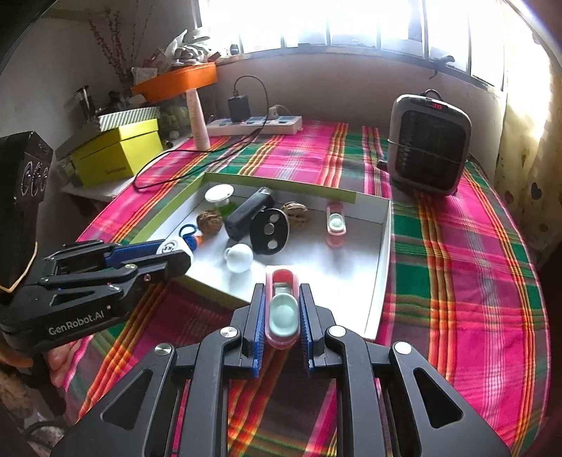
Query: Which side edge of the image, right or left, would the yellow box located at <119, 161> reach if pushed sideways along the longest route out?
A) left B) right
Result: B
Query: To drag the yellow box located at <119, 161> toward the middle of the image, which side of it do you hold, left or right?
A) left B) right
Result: B
